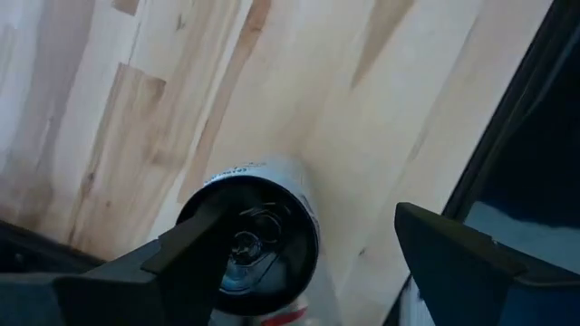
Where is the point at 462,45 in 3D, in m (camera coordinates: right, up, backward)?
(0.142, 0.100, -0.243)

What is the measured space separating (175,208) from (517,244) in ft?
1.052

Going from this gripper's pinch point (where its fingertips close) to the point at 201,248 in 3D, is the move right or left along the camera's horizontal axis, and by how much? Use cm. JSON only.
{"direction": "left", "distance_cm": 3.4}

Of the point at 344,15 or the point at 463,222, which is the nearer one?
the point at 344,15

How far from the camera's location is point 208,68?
0.250 metres

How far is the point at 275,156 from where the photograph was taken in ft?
0.856

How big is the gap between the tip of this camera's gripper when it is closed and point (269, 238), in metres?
0.022

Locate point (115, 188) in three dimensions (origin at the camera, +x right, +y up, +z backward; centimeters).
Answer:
(-16.3, -2.2, -26.9)

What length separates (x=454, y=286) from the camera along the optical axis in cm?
7.5

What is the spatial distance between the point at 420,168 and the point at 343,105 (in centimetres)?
9.0

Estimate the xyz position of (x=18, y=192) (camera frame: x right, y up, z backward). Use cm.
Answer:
(-25.6, -2.5, -27.2)

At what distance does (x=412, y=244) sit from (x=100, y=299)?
0.085 m

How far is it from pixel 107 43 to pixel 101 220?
6.32 inches

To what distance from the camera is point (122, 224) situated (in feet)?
0.902

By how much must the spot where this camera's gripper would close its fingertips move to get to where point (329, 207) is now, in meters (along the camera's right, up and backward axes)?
(0.024, -0.020, -0.158)

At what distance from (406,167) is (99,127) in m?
0.277

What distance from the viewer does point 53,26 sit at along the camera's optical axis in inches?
9.73

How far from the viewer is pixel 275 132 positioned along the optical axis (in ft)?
0.846

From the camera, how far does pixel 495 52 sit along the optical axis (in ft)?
0.796

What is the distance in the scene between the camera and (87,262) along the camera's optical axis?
0.900ft

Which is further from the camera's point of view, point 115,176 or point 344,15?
point 115,176

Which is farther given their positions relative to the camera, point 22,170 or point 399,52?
point 22,170

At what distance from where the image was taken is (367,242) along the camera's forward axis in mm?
273

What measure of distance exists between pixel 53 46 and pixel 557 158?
1.478 feet

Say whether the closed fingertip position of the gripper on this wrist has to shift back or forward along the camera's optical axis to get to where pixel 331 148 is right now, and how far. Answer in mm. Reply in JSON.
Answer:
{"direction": "forward", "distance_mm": 150}
